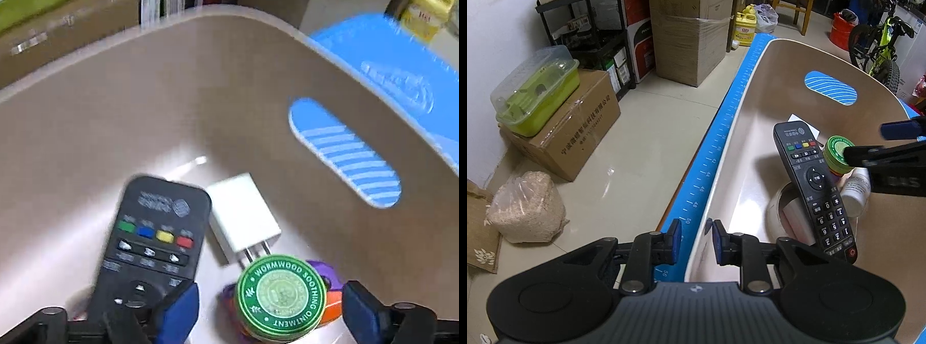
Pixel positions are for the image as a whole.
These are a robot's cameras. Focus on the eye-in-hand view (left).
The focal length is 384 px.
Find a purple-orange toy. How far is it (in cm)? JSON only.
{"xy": [329, 302], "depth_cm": 21.6}
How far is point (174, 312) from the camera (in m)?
0.108
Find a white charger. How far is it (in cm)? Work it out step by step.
Location: (242, 220)
Endpoints: (214, 233), (267, 205)
Span in the image = √((267 − 214)² + (233 − 205)²) = 60 px
Physical span ≈ 3.8 cm
Distance from the camera = focal length × physical span ÷ span in the image = 384 × 3.8 ÷ 60 = 24.3 cm
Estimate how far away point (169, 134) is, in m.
0.246
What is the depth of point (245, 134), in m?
0.252
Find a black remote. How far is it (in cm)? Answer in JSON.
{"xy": [156, 241], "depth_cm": 18.7}
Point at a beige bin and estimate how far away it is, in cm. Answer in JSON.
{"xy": [73, 127], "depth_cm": 17.5}
